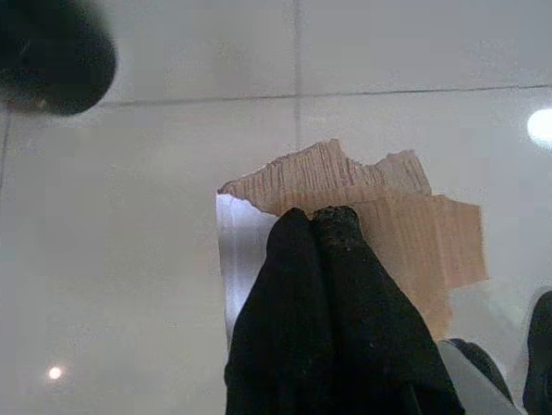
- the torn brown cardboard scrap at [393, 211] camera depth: 12.3cm
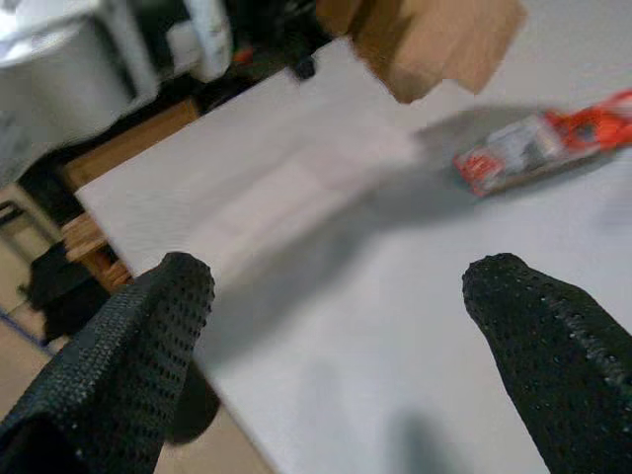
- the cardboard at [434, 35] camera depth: 23.5cm
